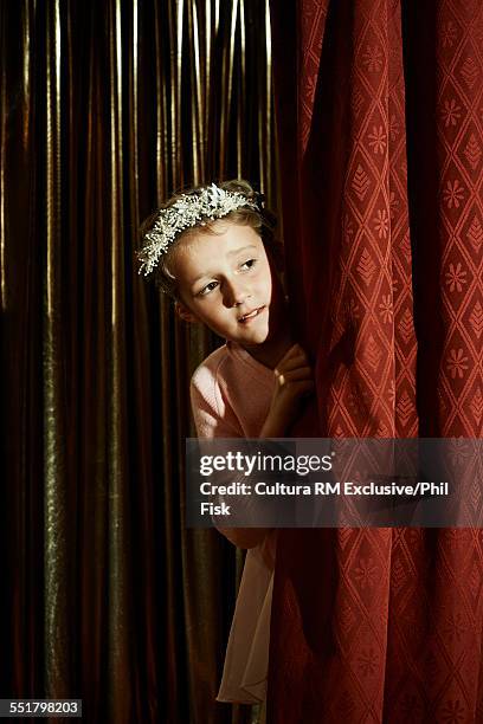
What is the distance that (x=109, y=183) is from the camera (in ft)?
5.99

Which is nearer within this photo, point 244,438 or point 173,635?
point 244,438

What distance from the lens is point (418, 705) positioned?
0.70m

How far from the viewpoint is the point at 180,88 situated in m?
1.80

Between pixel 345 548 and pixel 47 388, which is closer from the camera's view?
pixel 345 548

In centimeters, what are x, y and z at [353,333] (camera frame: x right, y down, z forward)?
(11, -3, 69)

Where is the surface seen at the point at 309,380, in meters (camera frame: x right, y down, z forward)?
(0.08, 0.02, 0.80)

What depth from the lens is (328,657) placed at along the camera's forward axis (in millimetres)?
704

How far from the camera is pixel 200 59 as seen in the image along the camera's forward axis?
1.81 metres

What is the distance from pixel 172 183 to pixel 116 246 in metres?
0.22

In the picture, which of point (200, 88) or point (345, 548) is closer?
point (345, 548)

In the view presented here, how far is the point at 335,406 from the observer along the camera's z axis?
0.70 metres

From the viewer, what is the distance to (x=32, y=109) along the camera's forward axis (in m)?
1.82

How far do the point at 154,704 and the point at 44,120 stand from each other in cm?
154

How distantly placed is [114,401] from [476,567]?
1261 mm

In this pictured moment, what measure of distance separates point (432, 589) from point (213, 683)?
1.30 m

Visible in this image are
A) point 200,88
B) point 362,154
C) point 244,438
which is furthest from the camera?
point 200,88

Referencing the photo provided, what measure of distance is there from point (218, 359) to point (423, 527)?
1.13ft

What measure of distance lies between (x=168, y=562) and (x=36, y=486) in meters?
0.39

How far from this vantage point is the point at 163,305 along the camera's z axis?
1840mm

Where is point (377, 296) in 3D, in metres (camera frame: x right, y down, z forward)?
(0.13, -0.06, 0.68)

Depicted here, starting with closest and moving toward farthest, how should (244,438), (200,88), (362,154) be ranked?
(362,154) < (244,438) < (200,88)

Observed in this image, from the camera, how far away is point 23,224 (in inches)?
72.1
